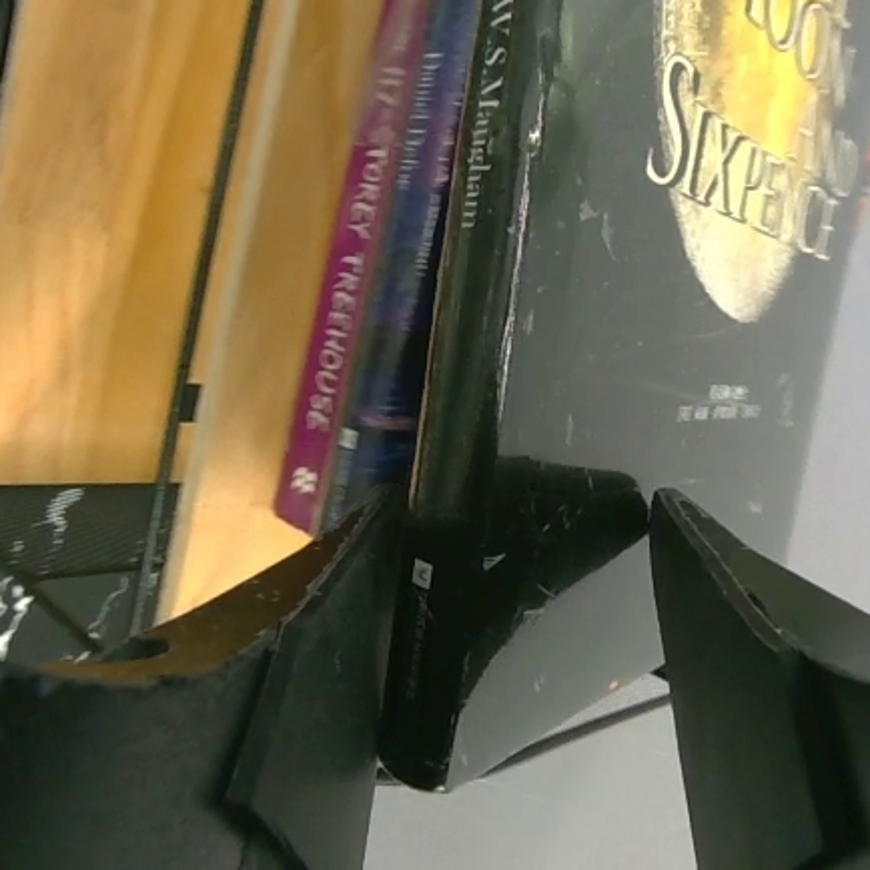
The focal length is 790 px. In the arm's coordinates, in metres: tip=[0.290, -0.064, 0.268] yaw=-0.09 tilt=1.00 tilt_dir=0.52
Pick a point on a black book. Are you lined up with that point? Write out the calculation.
Black book: pixel (674, 93)
Where the gripper would land, going straight down: (527, 499)
Offset right in the image: about 0.027 m
Offset up in the image: about 0.072 m
Image right, in the arm's axes = (cos(yaw), sin(yaw)) = (cos(-0.09), sin(-0.09)) = (0.996, -0.090)
Image up, in the arm's axes = (-sin(yaw), cos(yaw)) = (0.090, 0.996)
Move = offset right * image right + offset up * image up = 0.027 * (0.996, -0.090) + 0.072 * (0.090, 0.996) = (0.033, 0.069) m
Target = tip + move = (0.290, -0.064) + (0.033, 0.069) = (0.323, 0.005) m
Distance to move = sqrt(0.033^2 + 0.069^2) = 0.076 m
Lined up (within 0.02 m)? 0.076 >= 0.02, so no
